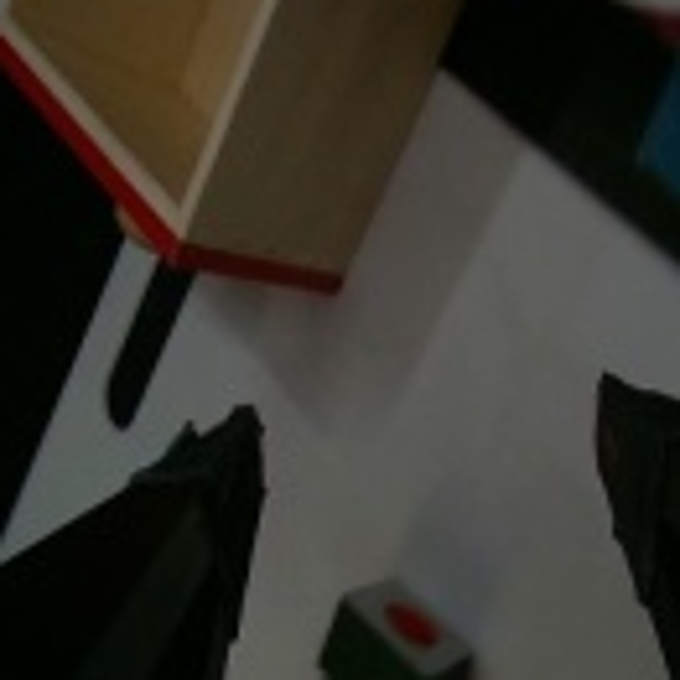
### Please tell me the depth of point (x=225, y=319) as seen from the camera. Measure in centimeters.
It's about 34.7 centimeters away.

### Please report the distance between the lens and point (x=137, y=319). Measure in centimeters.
Estimated at 37.6 centimeters.

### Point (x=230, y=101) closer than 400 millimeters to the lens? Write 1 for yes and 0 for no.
1

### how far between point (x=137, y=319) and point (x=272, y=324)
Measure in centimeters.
That's roughly 7.7 centimeters.

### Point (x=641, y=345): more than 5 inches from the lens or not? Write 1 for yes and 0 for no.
1

